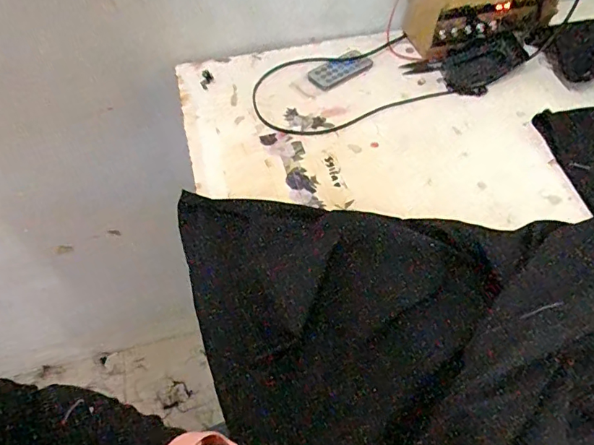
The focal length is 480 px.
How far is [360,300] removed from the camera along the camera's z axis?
0.423m

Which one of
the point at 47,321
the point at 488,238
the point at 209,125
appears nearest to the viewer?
the point at 488,238

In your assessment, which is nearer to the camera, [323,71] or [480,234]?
[480,234]

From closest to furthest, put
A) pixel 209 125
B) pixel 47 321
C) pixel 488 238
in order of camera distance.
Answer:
pixel 488 238, pixel 209 125, pixel 47 321

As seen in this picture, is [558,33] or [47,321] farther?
[47,321]

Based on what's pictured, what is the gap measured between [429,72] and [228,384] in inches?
16.90

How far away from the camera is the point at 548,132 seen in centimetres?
53.0

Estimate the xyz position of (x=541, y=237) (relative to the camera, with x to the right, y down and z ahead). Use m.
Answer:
(0.207, 0.013, 0.404)

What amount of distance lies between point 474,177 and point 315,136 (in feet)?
0.578

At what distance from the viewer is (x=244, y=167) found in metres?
0.512

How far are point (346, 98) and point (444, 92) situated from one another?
0.389 feet

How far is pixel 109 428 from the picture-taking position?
305 mm

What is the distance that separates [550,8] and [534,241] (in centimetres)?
34.9

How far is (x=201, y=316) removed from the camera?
43.2 cm

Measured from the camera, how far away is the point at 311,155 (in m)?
0.519

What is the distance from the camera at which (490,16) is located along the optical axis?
1.944 ft

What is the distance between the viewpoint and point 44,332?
0.886 metres

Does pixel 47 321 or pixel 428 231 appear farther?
pixel 47 321

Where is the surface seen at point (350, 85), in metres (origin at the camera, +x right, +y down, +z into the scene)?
(0.065, -0.167, 0.582)

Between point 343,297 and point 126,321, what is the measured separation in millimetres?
648

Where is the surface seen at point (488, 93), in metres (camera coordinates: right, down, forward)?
(0.226, -0.153, 0.565)

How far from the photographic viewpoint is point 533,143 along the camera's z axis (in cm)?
52.1

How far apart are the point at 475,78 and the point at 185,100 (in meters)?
0.351
